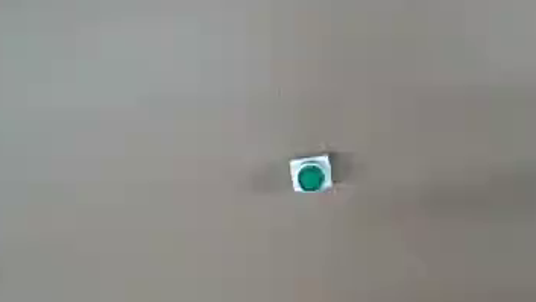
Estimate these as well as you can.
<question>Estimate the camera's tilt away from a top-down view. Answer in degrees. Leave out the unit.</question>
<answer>8</answer>
